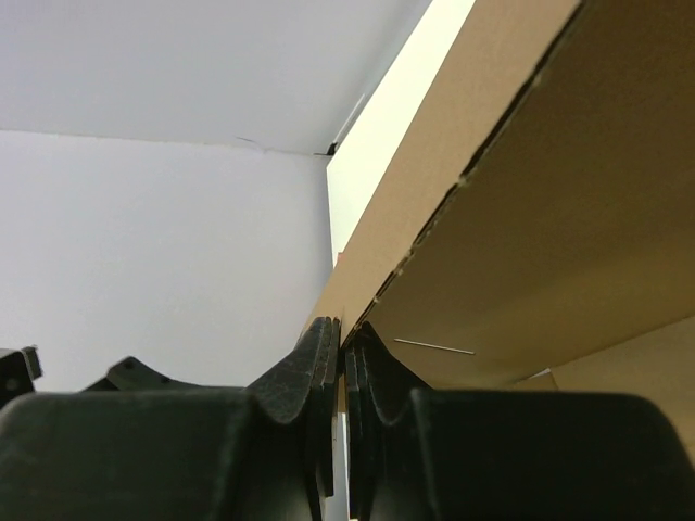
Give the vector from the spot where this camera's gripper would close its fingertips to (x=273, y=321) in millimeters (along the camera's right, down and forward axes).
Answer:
(-132, 98, 649)

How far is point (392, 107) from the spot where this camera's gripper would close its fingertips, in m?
0.495

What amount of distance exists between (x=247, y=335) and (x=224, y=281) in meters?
0.108

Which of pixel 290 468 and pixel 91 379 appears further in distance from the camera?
pixel 91 379

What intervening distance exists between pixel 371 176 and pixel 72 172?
532 mm

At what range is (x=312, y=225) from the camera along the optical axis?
87.2 cm

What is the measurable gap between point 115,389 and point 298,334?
1.685ft

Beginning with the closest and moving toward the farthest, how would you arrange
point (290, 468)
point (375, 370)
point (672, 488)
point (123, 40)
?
point (672, 488)
point (290, 468)
point (375, 370)
point (123, 40)

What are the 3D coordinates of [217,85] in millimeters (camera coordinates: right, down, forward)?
(-199, -272, 664)

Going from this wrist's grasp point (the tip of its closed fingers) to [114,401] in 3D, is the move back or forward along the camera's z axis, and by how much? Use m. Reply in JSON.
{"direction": "back", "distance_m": 0.117}

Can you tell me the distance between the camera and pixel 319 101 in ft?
2.399

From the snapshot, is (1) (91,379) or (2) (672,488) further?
(1) (91,379)

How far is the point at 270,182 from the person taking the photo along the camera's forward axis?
2.843 feet

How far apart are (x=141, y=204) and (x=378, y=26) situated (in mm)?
508

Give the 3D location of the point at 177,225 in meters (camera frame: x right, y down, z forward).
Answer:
(-0.309, -0.062, 0.785)

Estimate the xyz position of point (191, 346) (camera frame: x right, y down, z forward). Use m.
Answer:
(-0.268, 0.153, 0.742)

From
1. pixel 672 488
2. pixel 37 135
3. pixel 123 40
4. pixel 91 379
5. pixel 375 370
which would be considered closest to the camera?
pixel 672 488

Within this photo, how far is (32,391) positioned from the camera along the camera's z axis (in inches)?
11.30

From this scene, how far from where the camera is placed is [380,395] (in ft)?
0.260

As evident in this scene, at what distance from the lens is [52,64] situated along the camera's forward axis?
582 mm

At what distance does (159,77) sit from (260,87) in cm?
15.0

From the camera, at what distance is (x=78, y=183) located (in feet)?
2.442

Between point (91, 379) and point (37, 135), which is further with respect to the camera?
point (37, 135)

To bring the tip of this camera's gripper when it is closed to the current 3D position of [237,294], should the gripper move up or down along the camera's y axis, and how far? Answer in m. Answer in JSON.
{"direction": "down", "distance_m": 0.047}

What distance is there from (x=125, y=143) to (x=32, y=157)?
14.9 cm

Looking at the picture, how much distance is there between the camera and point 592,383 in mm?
281

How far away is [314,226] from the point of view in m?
0.874
